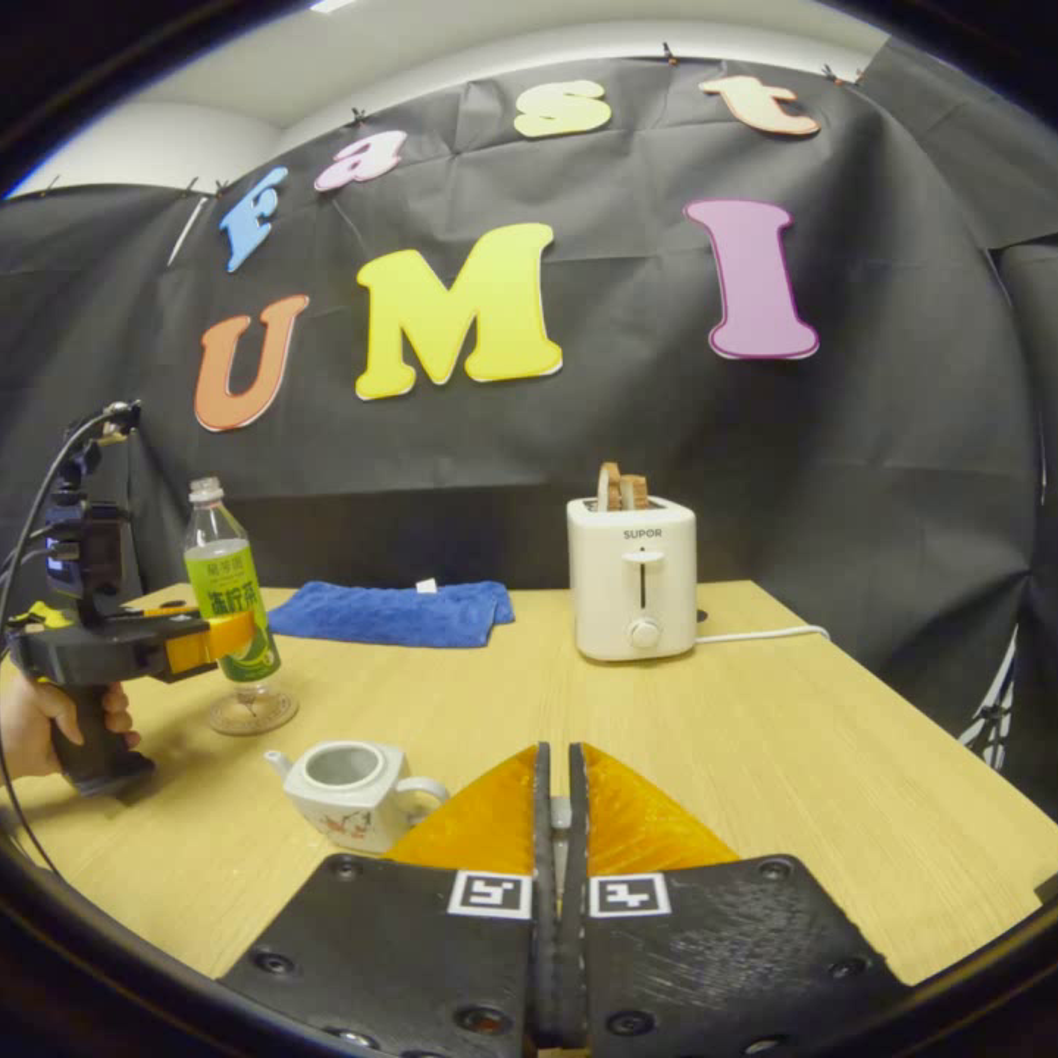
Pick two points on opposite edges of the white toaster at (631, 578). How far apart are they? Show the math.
Physical span ≈ 12.6 cm
Endpoints: (570, 580), (695, 577)
Apparent span = sqrt((695 - 570)^2 + (580 - 577)^2) = 125 px
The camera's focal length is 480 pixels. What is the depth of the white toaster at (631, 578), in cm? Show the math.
Distance from the camera = focal length * physical span / apparent span = 480 * 12.6 / 125 = 48.4 cm
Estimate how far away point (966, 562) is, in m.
0.545
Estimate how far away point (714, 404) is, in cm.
61.4
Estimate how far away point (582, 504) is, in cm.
61.3
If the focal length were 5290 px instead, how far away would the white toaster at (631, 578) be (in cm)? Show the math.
Distance from the camera = focal length * physical span / apparent span = 5290 * 12.6 / 125 = 533.2 cm
